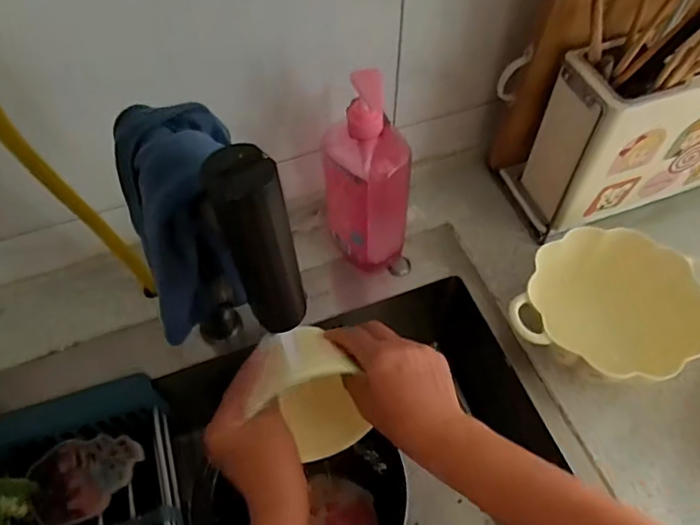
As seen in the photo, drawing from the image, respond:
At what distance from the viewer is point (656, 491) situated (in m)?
0.552

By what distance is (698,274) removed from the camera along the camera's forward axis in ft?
1.938

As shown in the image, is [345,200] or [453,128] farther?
[453,128]

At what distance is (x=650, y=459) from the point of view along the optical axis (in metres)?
0.563

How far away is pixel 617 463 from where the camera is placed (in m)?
0.564

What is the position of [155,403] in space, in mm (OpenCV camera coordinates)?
(-226, 164, 630)

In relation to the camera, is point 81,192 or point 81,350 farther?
point 81,350

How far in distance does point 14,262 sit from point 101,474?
265 mm

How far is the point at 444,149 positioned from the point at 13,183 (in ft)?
1.696

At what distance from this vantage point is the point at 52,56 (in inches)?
19.46

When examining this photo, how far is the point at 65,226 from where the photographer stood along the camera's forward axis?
2.103 feet

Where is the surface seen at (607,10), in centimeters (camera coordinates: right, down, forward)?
(25.7, -25.1, 53.6)

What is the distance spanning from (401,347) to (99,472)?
42.0 centimetres

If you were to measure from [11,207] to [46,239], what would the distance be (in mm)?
71

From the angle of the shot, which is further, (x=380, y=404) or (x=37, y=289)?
(x=37, y=289)

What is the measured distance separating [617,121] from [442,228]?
26.5 centimetres

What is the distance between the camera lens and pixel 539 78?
0.595 meters

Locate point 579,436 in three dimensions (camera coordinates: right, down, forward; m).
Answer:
(0.249, 0.188, 0.583)

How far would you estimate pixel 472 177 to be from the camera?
2.459ft

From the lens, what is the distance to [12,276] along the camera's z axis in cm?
64.3

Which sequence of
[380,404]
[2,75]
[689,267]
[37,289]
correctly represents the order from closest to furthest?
[380,404]
[2,75]
[689,267]
[37,289]

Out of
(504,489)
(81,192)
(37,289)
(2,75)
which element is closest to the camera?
(504,489)

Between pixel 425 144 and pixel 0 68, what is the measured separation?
486 millimetres
